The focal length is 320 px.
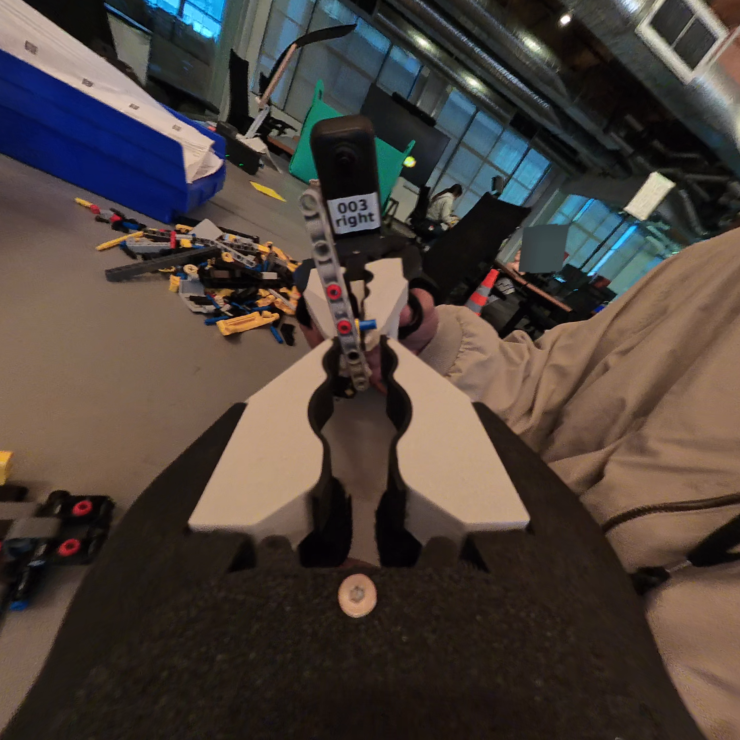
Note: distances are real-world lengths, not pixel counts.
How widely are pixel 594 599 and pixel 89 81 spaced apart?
2.409 feet

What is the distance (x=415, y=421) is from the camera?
0.292 ft

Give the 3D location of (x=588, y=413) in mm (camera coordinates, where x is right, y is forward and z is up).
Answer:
(227, 344, -45)

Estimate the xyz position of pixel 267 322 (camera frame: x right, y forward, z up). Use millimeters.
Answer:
(-112, 350, 52)

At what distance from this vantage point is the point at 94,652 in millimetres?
46

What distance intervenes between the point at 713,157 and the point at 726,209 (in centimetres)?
81.5

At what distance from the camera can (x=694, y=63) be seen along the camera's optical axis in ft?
8.682

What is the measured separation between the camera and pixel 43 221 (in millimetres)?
305

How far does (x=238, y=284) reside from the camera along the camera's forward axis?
1.156 ft

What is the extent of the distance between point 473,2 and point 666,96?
2311mm

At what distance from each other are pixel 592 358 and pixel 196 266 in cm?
45.1

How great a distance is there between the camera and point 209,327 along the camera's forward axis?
1.005 feet

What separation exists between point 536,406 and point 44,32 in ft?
2.568

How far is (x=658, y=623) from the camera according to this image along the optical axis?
0.204 meters

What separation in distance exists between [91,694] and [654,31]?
4287 millimetres

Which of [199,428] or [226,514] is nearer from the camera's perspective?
[226,514]

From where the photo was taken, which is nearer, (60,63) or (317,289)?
(317,289)

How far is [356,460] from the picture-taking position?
268 mm

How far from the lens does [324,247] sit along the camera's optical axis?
120 millimetres

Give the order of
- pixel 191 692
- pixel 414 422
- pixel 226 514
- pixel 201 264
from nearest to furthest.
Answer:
pixel 191 692 → pixel 226 514 → pixel 414 422 → pixel 201 264

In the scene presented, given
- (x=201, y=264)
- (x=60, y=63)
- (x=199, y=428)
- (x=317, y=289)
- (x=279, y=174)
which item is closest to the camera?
(x=317, y=289)

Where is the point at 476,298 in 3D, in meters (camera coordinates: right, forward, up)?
(0.697, 2.150, 0.476)

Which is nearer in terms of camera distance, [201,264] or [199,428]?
[199,428]
